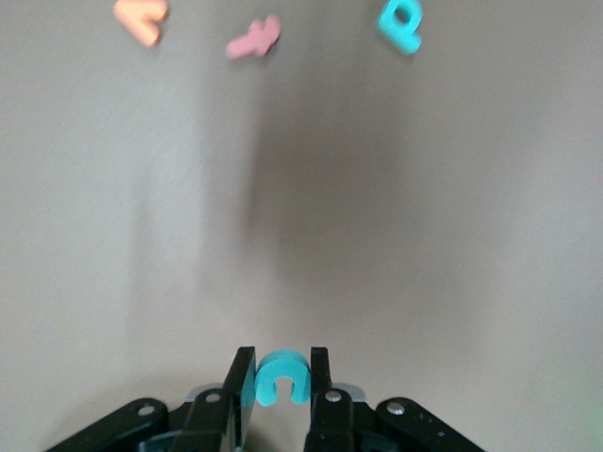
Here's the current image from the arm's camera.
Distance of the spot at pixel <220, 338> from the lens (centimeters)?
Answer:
approximately 26.4 centimeters
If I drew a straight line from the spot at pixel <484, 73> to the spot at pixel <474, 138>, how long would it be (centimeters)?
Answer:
approximately 4.4 centimeters
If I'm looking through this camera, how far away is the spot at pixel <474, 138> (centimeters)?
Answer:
approximately 26.2 centimeters
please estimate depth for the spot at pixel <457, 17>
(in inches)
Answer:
approximately 9.4 inches
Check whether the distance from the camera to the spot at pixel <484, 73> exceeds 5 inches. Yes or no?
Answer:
yes
